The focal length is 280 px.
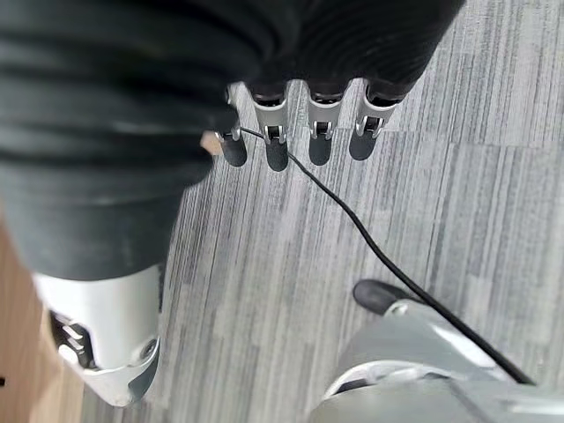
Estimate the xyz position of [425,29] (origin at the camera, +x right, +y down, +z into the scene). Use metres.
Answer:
(0.035, -0.043, 0.061)

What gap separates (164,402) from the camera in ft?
2.078

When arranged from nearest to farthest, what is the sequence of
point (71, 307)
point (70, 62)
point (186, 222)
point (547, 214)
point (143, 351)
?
point (70, 62)
point (71, 307)
point (143, 351)
point (547, 214)
point (186, 222)

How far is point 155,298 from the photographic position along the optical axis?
0.076 meters

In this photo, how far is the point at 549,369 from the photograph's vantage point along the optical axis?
0.444 metres

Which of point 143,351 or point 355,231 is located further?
point 355,231

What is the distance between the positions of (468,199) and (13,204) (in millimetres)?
600

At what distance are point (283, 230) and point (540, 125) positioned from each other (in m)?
0.486

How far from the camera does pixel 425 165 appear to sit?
0.514 m

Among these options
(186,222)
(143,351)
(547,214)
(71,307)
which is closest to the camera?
(71,307)

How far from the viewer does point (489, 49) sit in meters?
0.498

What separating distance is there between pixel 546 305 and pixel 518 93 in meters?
0.365

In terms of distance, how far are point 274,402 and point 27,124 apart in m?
0.644

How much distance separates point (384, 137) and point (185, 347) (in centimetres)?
60.9

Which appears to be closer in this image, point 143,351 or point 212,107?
point 212,107

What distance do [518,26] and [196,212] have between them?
714 mm

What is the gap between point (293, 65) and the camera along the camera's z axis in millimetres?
68

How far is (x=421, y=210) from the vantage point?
1.678ft

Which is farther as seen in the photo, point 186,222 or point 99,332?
point 186,222

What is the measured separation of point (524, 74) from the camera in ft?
1.576

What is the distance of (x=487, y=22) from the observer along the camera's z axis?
50.0 cm

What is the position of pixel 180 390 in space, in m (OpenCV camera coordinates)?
(-0.194, 0.369, 0.623)

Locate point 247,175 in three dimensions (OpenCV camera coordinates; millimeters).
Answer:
(-44, -108, 605)
